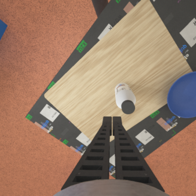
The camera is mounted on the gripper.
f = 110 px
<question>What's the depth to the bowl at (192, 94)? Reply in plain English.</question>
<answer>Its depth is about 36.0cm.</answer>
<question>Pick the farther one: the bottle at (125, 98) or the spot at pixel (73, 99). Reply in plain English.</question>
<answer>Looks like the spot at pixel (73, 99).</answer>
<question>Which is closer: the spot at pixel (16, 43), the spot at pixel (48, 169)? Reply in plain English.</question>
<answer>Pretty sure it's the spot at pixel (16, 43).</answer>
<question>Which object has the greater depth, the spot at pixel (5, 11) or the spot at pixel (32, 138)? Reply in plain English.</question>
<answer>The spot at pixel (32, 138) is deeper.</answer>
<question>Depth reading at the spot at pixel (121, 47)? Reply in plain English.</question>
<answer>34.8cm from the camera.</answer>
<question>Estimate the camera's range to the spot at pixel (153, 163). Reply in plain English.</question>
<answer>Close to 156.2cm.</answer>
